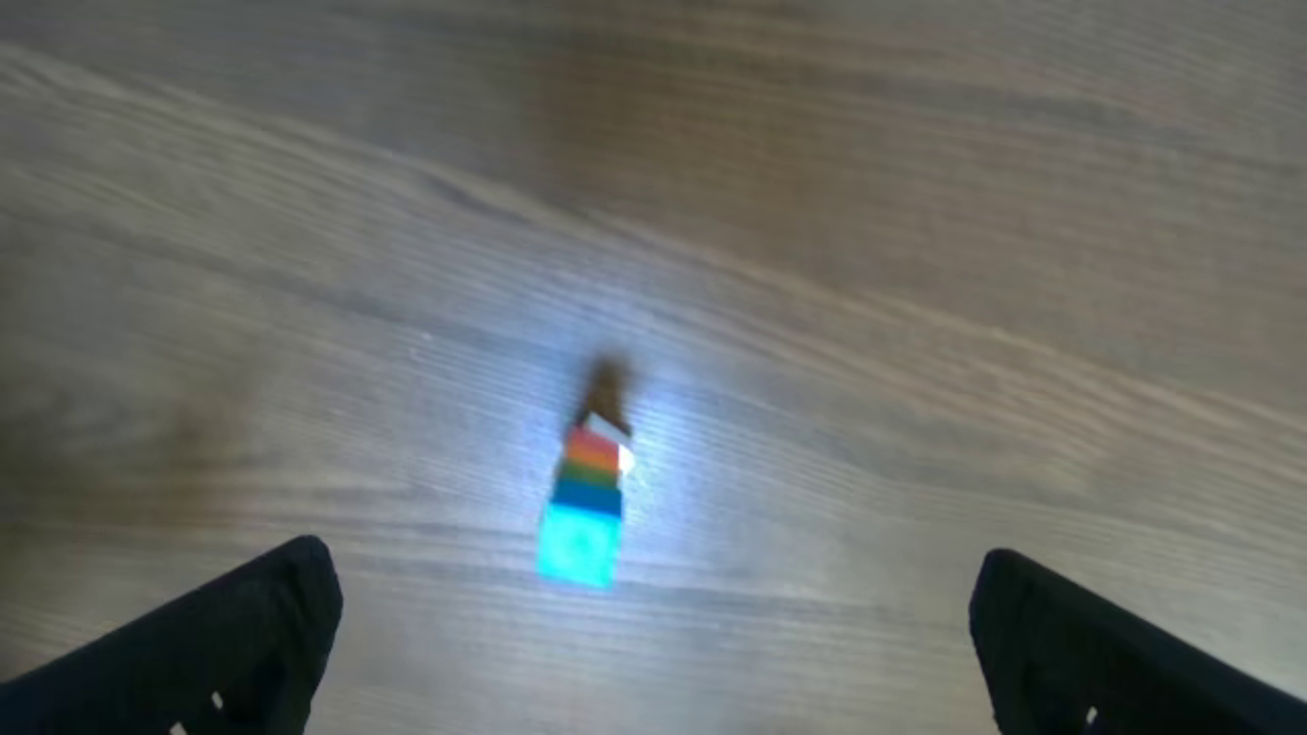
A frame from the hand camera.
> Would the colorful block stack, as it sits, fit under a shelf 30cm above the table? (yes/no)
Yes
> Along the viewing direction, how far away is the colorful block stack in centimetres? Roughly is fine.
The colorful block stack sits about 23cm away.
